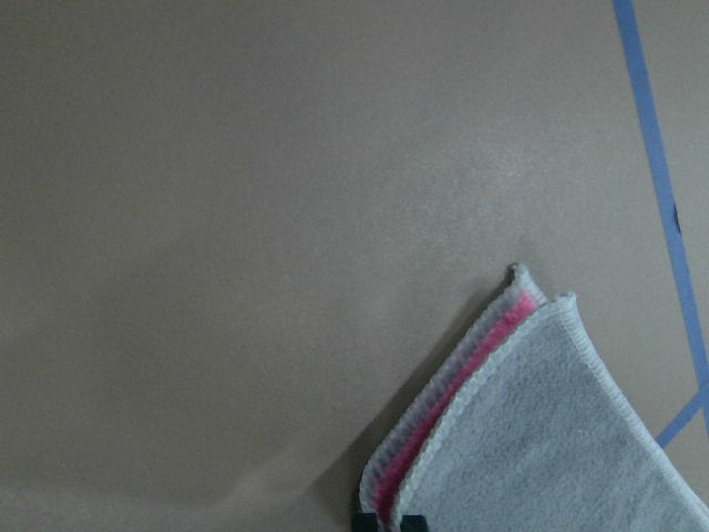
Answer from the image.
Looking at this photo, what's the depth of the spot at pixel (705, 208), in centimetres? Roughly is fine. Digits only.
23

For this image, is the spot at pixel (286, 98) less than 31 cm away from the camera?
yes

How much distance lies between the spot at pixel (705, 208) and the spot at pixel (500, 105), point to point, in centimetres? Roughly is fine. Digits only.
13

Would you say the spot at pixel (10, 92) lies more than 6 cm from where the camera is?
yes

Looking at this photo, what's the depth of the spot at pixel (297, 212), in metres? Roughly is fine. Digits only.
0.14

